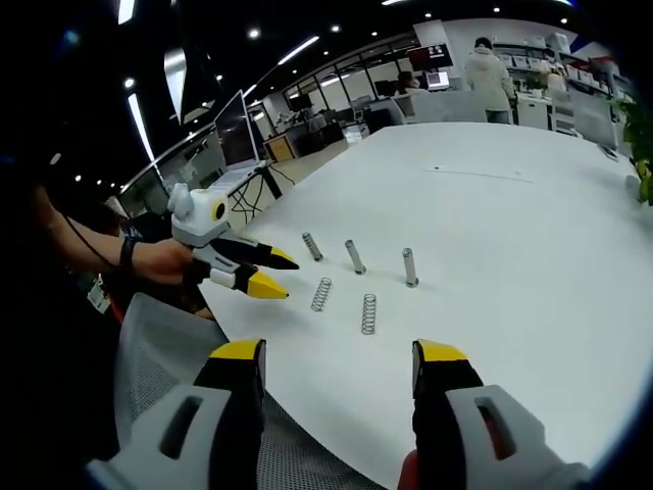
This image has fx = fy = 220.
Kindly provide the distance between the springs at (367, 313) and the spot at pixel (386, 76). No need to be exact.
about 6.4 m
Which is at less depth: the spot at pixel (277, 233) or the spot at pixel (440, 245)?
the spot at pixel (440, 245)
is the camera less than 0.62 m away from the springs at (367, 313)
(Y/N)
Y
I need to know: is the spot at pixel (386, 76) over 7 m from the camera? (Y/N)
N
Which one's further back, the spot at pixel (214, 170) or the spot at pixel (368, 129)?
the spot at pixel (214, 170)
Tell me how far it is between the spot at pixel (368, 129) and the spot at pixel (440, 245). No need to be exact.
about 4.9 m
how far is the spot at pixel (165, 174) from the spot at pixel (214, 170) in real life
No need to be exact.
about 1.5 m
Distance of the spot at pixel (295, 174) from camera < 9 m? (Y/N)
Y
